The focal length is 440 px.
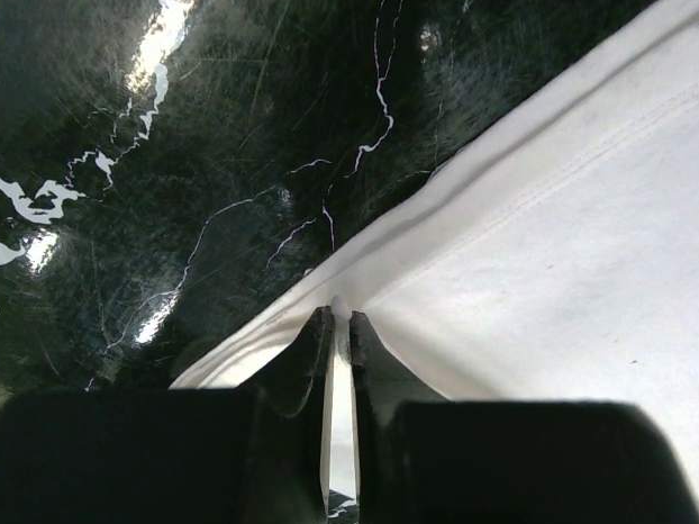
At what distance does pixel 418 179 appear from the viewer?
128 millimetres

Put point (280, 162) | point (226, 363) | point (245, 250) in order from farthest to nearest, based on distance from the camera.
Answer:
point (226, 363), point (245, 250), point (280, 162)

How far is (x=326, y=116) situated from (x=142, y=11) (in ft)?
0.157

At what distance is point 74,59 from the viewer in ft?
0.347

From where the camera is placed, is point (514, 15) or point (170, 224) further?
point (170, 224)

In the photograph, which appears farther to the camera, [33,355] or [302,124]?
[33,355]

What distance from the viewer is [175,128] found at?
117 mm

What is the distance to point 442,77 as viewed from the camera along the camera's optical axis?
0.356 ft

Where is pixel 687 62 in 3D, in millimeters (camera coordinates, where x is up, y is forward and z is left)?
(48, 105, -81)

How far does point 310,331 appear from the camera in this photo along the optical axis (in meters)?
0.120

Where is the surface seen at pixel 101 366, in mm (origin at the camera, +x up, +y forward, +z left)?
(-45, 188, 108)

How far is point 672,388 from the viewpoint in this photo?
19.6 cm

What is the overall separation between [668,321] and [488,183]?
0.335ft

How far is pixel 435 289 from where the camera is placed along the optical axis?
154 mm

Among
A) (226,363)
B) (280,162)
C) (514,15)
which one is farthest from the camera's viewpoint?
(226,363)

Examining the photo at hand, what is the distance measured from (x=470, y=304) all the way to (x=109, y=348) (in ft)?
0.480

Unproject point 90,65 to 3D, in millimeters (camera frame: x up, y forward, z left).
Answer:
(48, 107, 64)

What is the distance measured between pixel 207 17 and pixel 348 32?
0.033 meters

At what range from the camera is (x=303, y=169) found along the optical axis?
12.5 centimetres

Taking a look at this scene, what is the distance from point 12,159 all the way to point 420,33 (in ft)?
0.382

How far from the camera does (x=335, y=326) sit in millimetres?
160

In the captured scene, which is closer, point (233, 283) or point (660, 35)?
point (660, 35)
